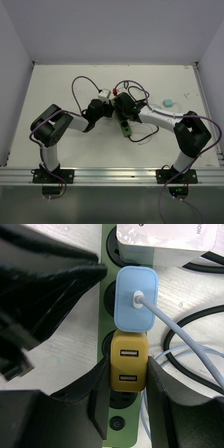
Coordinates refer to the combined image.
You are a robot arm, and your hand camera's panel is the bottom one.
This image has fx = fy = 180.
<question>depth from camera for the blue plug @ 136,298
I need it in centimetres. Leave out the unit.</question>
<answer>11.7</answer>
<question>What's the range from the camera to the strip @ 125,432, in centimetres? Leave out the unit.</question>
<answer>19.2</answer>
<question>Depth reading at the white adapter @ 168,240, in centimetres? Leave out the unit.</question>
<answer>10.0</answer>
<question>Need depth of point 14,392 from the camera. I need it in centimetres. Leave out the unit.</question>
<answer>3.6</answer>
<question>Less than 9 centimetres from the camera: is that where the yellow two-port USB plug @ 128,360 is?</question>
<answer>no</answer>
